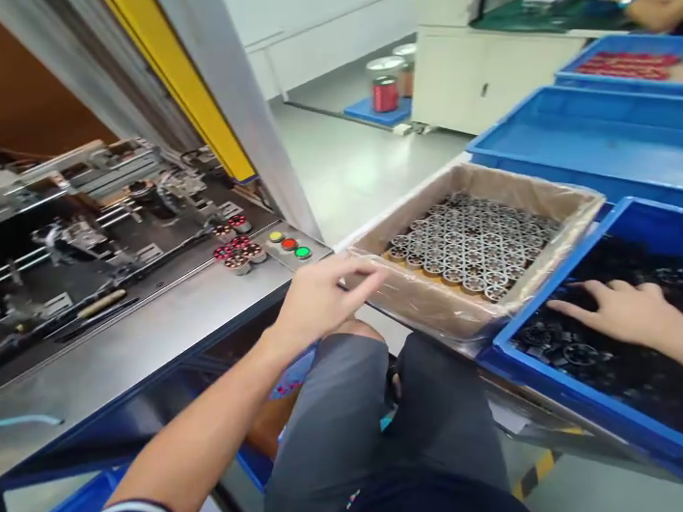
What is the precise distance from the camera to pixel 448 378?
55.2cm

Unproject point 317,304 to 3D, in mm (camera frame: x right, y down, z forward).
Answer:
(-26, 68, 313)

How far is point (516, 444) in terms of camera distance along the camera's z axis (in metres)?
0.951

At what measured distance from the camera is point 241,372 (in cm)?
30.5

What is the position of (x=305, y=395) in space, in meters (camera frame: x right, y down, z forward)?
(-0.055, 0.279, 0.435)

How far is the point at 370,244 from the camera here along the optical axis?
0.529m

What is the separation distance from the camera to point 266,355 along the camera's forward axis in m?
0.304

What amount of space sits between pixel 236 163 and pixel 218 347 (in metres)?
0.593

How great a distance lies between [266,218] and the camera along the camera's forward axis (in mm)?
585

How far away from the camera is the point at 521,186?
1.829 feet

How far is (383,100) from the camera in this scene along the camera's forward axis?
7.342 ft

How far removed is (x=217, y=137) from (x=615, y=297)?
609mm

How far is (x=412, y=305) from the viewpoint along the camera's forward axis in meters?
0.447

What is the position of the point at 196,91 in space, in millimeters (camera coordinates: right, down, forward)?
(-168, -248, 354)
